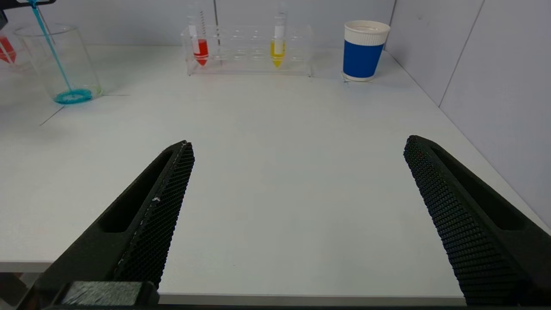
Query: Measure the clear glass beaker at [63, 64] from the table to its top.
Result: Approximately 102 millimeters.
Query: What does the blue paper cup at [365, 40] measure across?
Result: Approximately 62 millimeters.
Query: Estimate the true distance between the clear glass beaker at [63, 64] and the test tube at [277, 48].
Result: Approximately 335 millimeters.
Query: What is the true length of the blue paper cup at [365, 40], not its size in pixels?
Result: Approximately 108 millimeters.
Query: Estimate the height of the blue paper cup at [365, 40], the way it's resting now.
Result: Approximately 90 millimeters.
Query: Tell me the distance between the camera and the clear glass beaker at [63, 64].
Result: Approximately 403 millimeters.
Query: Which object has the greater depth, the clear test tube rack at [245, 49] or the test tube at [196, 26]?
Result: The clear test tube rack.
